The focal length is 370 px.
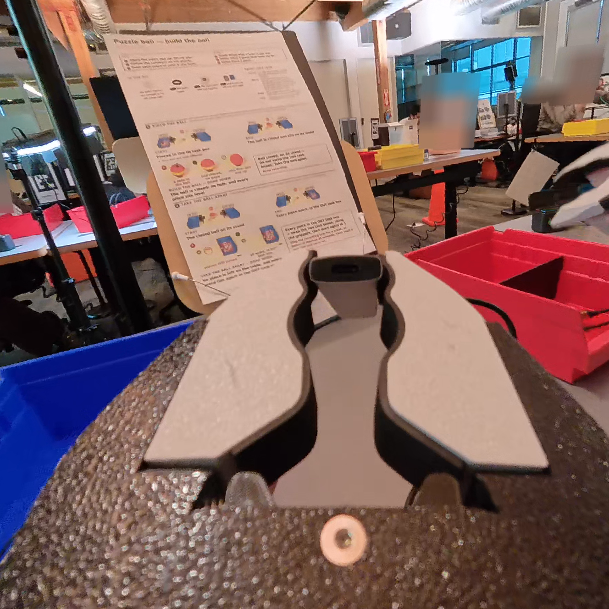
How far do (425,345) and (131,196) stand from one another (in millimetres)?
2078

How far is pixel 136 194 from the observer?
1835mm

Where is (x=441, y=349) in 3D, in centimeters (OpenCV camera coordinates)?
(3.2, 1.0, 8.2)

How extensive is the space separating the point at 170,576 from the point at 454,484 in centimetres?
4.1

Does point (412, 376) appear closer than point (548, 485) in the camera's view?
No

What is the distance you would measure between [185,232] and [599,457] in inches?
21.00

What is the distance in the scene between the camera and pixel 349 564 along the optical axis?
49 millimetres

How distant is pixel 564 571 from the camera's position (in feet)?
0.146

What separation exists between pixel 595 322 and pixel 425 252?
266 millimetres

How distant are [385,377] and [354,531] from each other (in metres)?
0.032

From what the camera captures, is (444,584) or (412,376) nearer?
(444,584)

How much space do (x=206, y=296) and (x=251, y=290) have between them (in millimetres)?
426

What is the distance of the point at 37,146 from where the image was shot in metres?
1.388

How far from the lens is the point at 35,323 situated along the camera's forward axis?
2.144 metres

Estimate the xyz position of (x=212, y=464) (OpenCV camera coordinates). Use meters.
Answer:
(-0.015, 0.027, 0.066)

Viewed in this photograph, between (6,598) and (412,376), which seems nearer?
(6,598)

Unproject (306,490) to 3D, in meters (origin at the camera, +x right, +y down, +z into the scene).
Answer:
(0.004, 0.170, 0.351)

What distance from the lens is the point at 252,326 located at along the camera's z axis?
93 mm

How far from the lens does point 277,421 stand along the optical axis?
2.78 inches

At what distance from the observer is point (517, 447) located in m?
0.062

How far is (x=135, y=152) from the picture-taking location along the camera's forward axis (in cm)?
158.3
